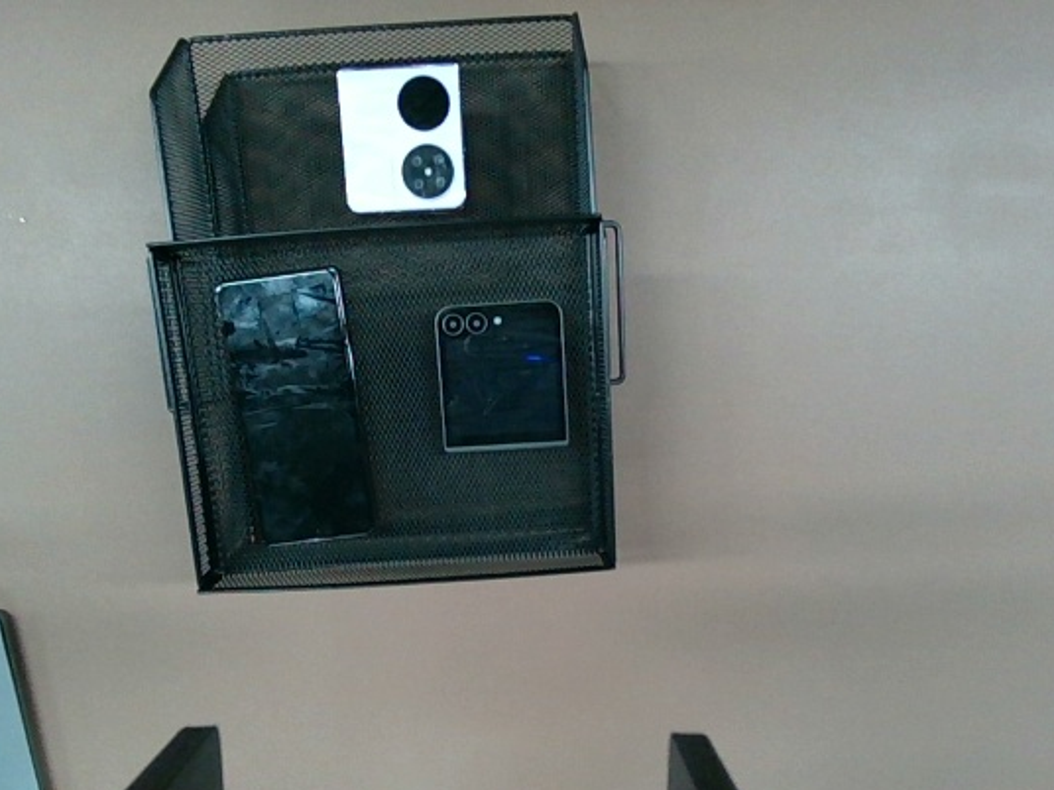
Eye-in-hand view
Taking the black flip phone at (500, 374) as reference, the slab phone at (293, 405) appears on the left side in the photo.
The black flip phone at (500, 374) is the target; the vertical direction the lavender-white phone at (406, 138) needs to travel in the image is down.
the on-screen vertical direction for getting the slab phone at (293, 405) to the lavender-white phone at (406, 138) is up
